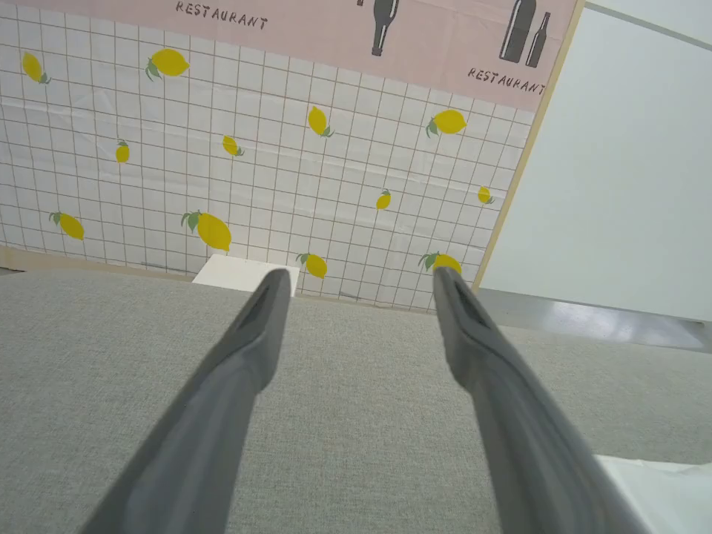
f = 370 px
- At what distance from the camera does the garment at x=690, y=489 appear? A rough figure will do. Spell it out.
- two hundred sixty-one millimetres
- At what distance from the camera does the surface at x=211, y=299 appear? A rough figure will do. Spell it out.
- three hundred seventy-two millimetres
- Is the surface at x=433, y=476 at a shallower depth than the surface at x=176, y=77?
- yes
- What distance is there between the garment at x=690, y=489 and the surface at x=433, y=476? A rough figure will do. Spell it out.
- one hundred ninety-eight millimetres
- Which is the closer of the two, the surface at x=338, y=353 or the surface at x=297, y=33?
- the surface at x=338, y=353
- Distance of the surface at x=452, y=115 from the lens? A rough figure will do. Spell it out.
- seven hundred sixty-six millimetres
